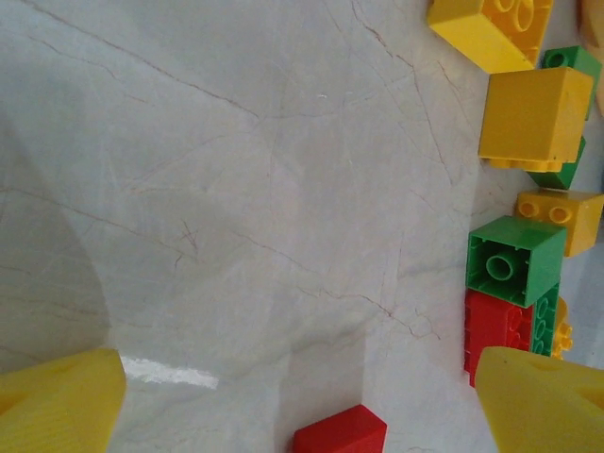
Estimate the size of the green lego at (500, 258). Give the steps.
True span: about 4.7 cm
Edges: (468, 253), (560, 269)
Span in the image = sqrt((560 - 468)^2 + (269 - 253)^2) = 93 px
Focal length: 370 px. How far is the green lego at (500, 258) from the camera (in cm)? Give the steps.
Depth = focal length * true span / span in the image = 370 * 4.7 / 93 = 18.7 cm
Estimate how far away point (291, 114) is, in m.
0.113
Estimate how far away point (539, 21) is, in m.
0.146
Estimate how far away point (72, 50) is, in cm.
7.7
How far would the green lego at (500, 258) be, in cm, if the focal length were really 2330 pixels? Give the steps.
Depth = focal length * true span / span in the image = 2330 * 4.7 / 93 = 117.8 cm
